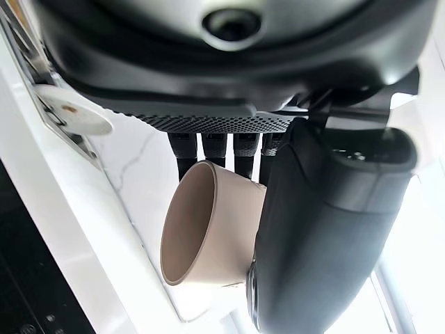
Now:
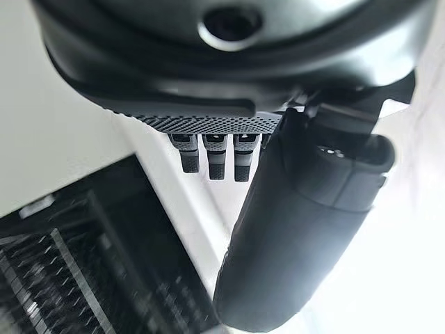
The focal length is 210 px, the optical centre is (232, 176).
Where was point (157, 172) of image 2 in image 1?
[14, 162]
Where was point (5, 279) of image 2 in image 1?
out of view
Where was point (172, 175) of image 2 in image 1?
[39, 166]
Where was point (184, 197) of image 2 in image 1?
[57, 198]
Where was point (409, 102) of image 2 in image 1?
on the gripper
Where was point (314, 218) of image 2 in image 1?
on the gripper
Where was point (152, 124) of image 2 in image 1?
on the gripper
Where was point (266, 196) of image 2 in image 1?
on the gripper
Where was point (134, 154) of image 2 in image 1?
out of view
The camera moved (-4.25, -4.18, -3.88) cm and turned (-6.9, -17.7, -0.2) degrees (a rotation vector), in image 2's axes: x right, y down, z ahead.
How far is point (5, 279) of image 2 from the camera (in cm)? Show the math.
Same point in image 1: out of view, so can't triangulate
Estimated depth ≈ 35.3 cm
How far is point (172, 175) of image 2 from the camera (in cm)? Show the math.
Same point in image 1: (39, 166)
Lens distortion: small
With the camera's turn undone = (39, 166) rotated by (6.9, 17.7, 0.2) degrees = (133, 144)
Disparity in x = 133 - 172 = -39 px
Pixels from centre = 133 - 232 = -99 px
Depth = (focal length · move right - pixels from centre · move ahead) / disparity = (210 · (-4.25) - (-99) · (-3.88)) / (-39) = (-892.5 - 384.12) / (-39) = -1276.62 / (-39) = 32.7 cm
